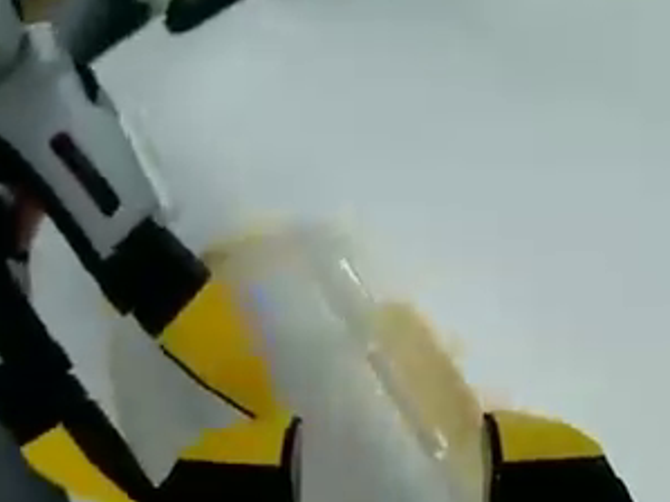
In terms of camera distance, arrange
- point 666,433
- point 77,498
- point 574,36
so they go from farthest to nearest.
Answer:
point 574,36 → point 77,498 → point 666,433

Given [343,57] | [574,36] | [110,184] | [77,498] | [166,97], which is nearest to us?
[110,184]

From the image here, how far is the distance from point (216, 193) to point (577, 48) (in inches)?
10.84

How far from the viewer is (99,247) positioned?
4.42 inches

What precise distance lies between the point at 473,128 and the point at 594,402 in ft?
0.574

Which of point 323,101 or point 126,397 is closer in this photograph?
point 126,397

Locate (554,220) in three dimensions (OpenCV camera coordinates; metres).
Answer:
(0.114, -0.014, 0.229)

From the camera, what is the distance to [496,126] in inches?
10.67

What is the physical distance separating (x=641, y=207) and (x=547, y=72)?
120 millimetres

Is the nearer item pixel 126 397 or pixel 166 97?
pixel 126 397

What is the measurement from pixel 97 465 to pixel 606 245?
0.778ft

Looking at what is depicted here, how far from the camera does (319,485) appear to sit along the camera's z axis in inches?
7.96

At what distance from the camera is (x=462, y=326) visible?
219 mm

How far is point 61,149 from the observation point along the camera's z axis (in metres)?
0.108

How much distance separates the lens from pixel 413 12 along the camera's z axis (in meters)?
0.356

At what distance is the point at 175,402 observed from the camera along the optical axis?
0.245 meters

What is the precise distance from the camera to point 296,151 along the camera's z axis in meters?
0.310

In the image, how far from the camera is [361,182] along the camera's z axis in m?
0.280

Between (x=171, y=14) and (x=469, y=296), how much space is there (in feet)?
1.437

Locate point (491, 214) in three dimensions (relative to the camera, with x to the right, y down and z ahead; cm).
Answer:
(8.3, -1.9, 24.3)

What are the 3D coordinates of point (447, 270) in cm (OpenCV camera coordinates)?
(5.6, 1.0, 23.5)

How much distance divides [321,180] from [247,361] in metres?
0.182

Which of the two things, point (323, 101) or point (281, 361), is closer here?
point (281, 361)
